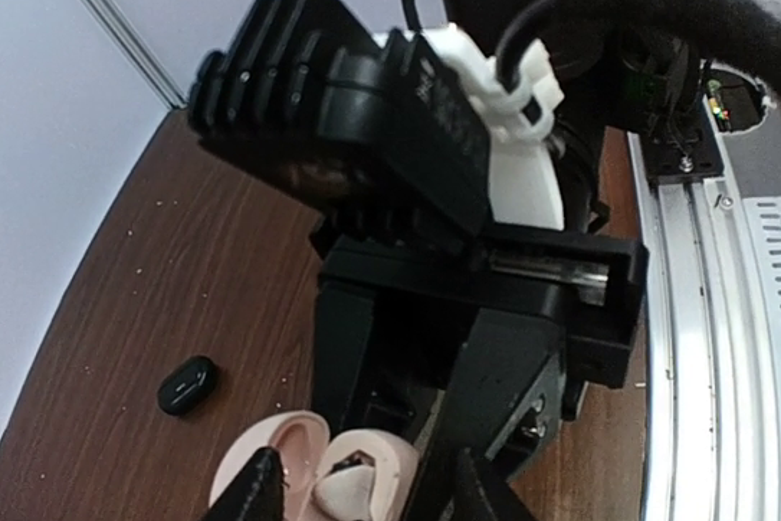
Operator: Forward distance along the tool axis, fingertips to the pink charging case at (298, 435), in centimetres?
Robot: Roughly 1.1 centimetres
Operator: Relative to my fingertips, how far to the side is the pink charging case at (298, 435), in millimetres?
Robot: Left 16 millimetres
